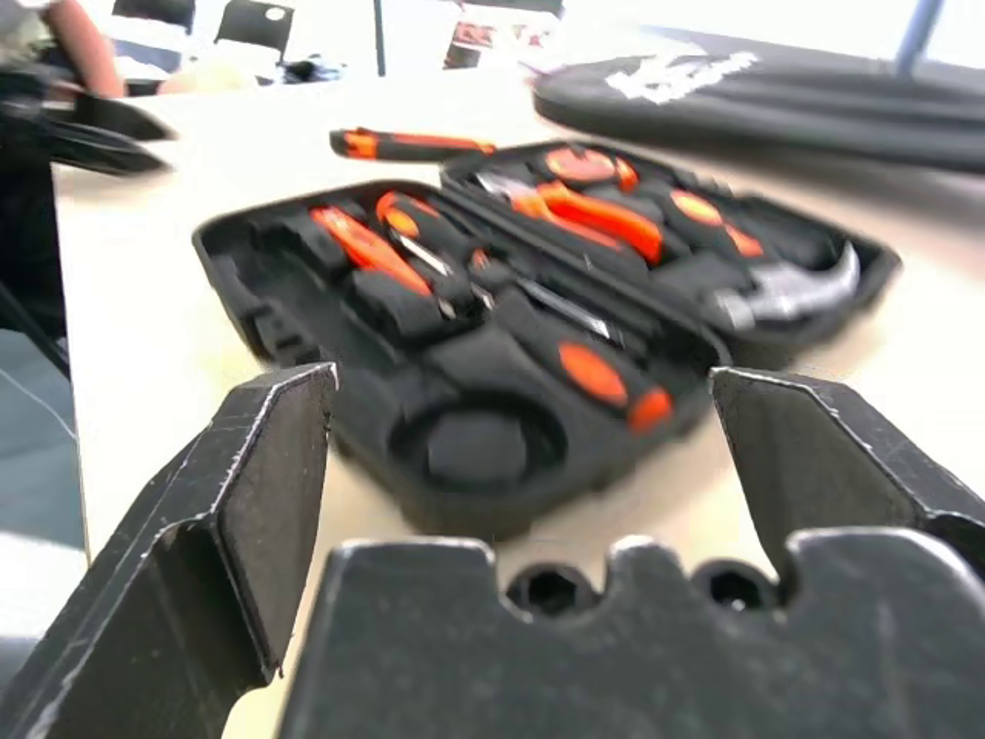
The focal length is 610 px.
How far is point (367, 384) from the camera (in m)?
0.211
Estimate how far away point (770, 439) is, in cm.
8.6
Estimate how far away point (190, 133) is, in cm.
54.9
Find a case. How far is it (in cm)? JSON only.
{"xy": [484, 404], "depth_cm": 21.5}
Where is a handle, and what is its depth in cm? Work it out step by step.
Position in the image: (350, 142)
Opposite edges: (329, 140), (467, 152)
Apparent span = √((467 − 329)² + (152 − 140)²) = 139 px
Actual span ≈ 11.2 cm
Distance from the camera = focal length × actual span ÷ apparent span = 610 × 11.2 ÷ 139 = 49.2 cm
